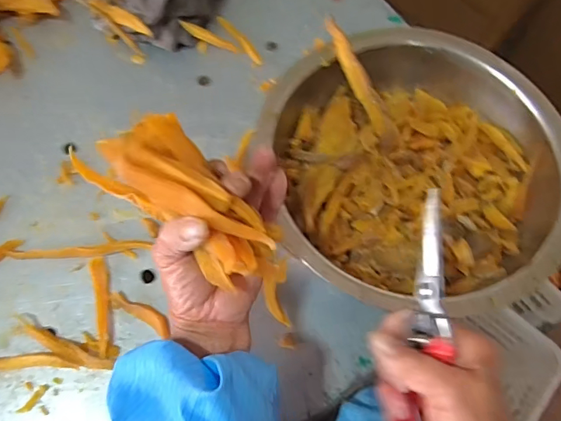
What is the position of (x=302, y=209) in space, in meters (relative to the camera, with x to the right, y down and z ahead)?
(0.019, 0.000, 0.426)

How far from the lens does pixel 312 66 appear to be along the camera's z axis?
1.480 ft

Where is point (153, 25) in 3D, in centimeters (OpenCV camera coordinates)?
(-14.5, -20.8, 50.9)

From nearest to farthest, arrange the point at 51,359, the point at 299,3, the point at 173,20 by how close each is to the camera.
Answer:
the point at 51,359
the point at 173,20
the point at 299,3

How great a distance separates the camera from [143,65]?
53.0cm

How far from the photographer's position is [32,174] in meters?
0.473

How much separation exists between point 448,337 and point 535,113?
0.922 ft

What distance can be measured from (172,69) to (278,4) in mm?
164

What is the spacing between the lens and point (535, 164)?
459 mm

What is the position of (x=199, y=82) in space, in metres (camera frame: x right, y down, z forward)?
(-0.097, -0.150, 0.533)

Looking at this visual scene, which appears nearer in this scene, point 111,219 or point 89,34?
point 111,219

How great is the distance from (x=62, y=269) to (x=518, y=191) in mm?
456

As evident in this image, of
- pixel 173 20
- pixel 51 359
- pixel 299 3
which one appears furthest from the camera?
pixel 299 3

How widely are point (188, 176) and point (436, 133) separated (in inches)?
11.13

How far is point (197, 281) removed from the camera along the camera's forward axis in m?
0.313

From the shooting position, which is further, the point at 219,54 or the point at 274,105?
the point at 219,54

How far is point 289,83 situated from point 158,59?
189 mm

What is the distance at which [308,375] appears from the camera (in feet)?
1.365

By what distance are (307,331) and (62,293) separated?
0.239m

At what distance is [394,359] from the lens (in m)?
0.290

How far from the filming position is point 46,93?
51.0cm

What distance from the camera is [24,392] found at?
395 millimetres

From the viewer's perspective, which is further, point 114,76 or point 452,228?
point 114,76
